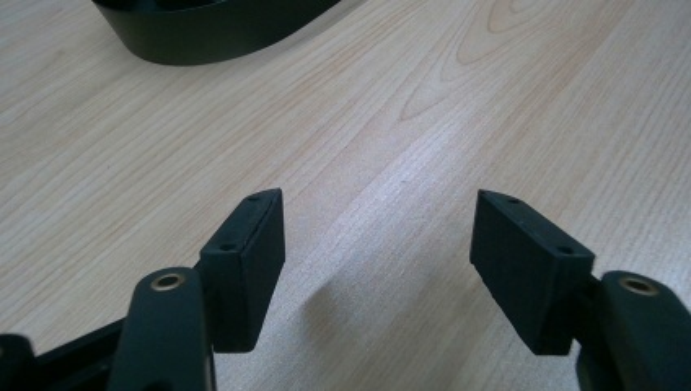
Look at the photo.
- which one is more distant the surface at <339, 357> or the surface at <92, 119>
[A] the surface at <92, 119>
[B] the surface at <339, 357>
- A
- How far is the surface at <96, 176> from me, looking through this camera?
[A] 72 millimetres
[B] 163 millimetres
[C] 109 millimetres
- B
- what is distance of the surface at <453, 180> to the camera
[A] 289 millimetres
[B] 64 millimetres
[C] 136 millimetres
- C
- Work out how far the surface at <225, 307> is from the camera's viewpoint.
[A] 70 millimetres
[B] 32 millimetres
- A
- Check whether the distance from the camera to the surface at <124, 289> exceeds 92 millimetres.
[A] No
[B] Yes
- B
- How far away from the viewer does the surface at <95, 30> sit?
[A] 503 millimetres
[B] 242 millimetres
[C] 116 millimetres
- B
- In three-dimensional space, how far apart are the surface at <453, 180> and the surface at <92, 119>?
[A] 47 millimetres
[B] 372 millimetres
[C] 187 millimetres
[D] 94 millimetres
- C
